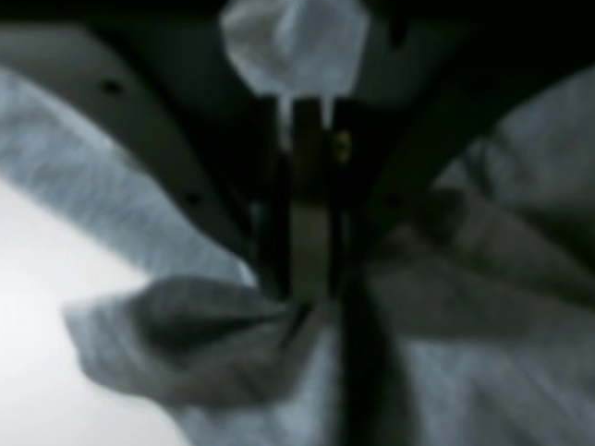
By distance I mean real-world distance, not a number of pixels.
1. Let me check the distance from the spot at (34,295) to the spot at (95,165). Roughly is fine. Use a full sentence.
Measured point to point, the spot at (34,295) and the spot at (95,165) are 51 mm apart.
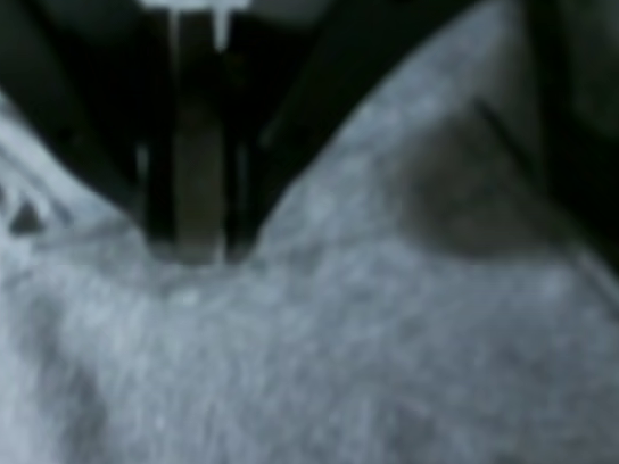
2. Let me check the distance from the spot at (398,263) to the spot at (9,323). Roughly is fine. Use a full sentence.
Measured point to point, the spot at (398,263) and the spot at (9,323) are 126 mm apart.
